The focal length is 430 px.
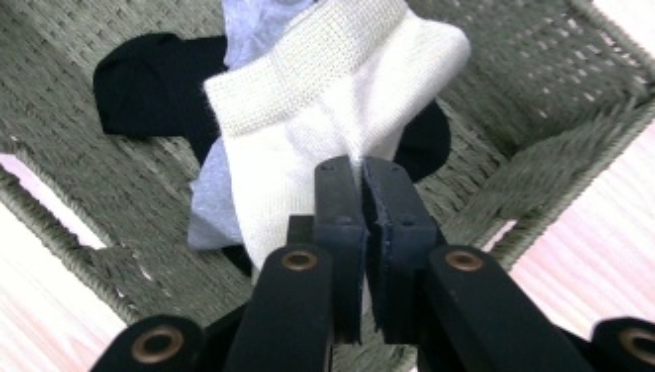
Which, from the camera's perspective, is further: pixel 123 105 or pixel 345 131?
pixel 123 105

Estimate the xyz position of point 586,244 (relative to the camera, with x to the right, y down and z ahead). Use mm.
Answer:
(191, 43, 322)

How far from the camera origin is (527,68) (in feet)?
0.882

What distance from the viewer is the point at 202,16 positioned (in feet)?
1.029

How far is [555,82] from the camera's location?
10.20 inches

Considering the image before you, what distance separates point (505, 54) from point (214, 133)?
0.201m

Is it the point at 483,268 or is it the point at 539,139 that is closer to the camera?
the point at 483,268

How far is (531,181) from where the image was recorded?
245 millimetres

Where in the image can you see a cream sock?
[335,117]

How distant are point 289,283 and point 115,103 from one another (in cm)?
27.8

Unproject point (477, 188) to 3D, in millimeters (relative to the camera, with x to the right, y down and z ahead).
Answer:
(109, 2, 314)

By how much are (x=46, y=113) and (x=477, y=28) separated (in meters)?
0.314

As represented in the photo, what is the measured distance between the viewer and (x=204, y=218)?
287 millimetres

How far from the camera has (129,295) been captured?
21.4 cm

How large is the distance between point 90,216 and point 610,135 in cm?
28.5

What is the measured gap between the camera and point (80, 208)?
9.77 inches

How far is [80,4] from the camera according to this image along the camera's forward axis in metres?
0.313

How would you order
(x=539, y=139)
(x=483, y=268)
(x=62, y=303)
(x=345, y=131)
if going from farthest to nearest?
(x=62, y=303) > (x=539, y=139) > (x=345, y=131) > (x=483, y=268)
